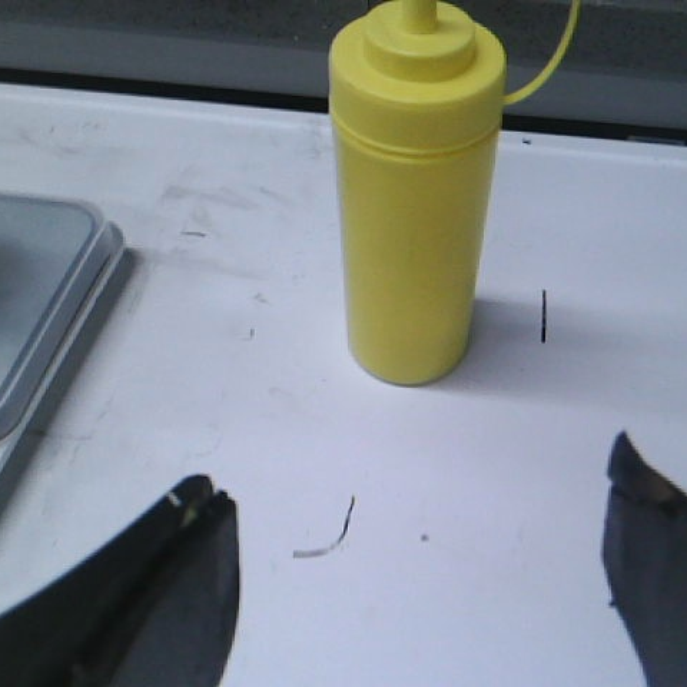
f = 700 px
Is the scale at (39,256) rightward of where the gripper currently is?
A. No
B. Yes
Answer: A
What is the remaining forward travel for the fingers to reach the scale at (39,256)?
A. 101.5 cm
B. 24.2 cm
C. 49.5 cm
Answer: B
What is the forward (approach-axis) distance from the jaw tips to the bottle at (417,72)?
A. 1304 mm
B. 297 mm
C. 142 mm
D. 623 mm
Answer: C
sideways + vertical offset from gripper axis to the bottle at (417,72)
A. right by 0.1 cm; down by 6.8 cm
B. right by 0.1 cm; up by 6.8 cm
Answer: B
